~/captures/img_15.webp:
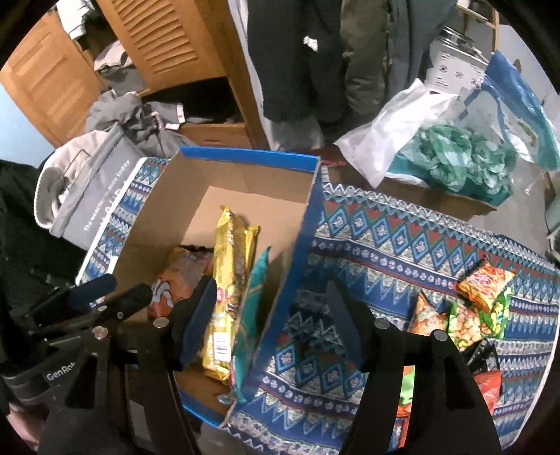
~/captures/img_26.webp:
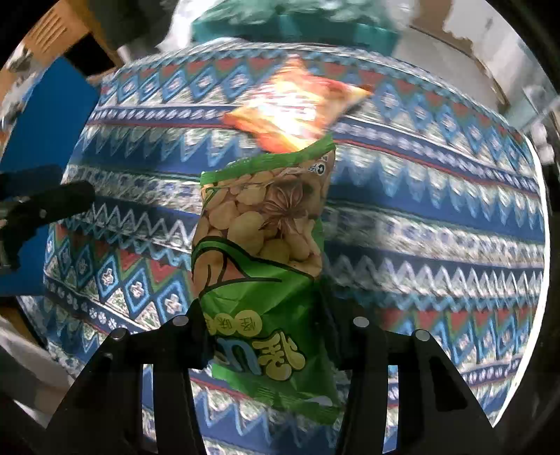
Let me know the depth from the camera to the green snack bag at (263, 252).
84 millimetres.
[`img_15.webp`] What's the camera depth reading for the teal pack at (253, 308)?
180 millimetres.
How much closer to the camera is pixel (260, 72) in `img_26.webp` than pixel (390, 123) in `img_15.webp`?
133 millimetres.
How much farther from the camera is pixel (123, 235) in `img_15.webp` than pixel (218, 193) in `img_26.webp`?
317 millimetres.
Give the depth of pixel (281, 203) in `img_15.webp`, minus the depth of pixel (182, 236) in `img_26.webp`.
153 millimetres.
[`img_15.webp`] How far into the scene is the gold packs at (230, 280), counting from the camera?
239 millimetres.
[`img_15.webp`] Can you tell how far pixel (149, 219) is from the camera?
286 millimetres.
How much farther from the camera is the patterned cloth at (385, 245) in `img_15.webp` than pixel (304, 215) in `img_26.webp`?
175 millimetres.
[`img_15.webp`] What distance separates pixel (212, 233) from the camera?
354 millimetres.
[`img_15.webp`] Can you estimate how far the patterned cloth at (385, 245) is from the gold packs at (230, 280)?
210 millimetres.
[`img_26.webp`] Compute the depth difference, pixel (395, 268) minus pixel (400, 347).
98 millimetres.
